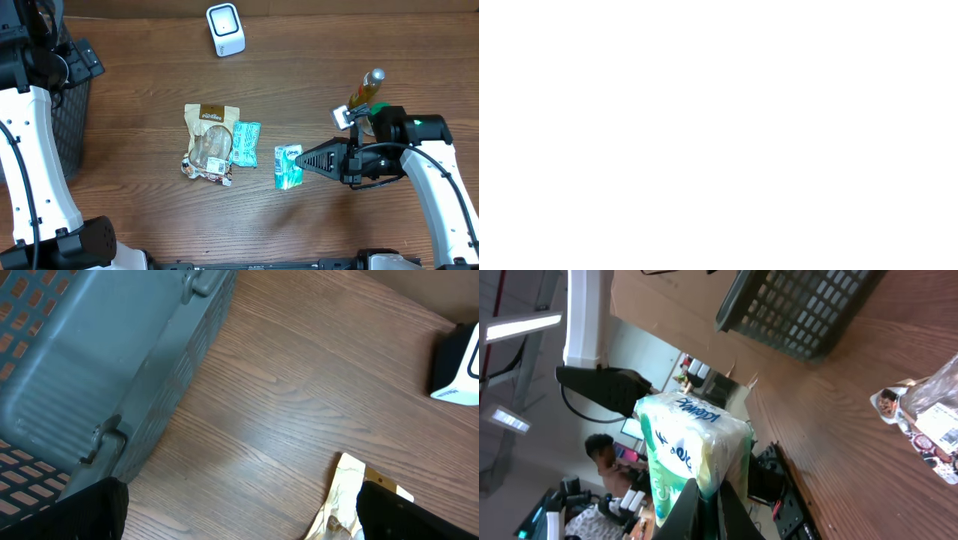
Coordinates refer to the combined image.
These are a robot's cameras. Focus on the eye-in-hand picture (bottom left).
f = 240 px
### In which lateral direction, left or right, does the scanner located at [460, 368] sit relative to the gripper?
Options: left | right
right

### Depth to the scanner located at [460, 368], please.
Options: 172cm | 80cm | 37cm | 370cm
37cm

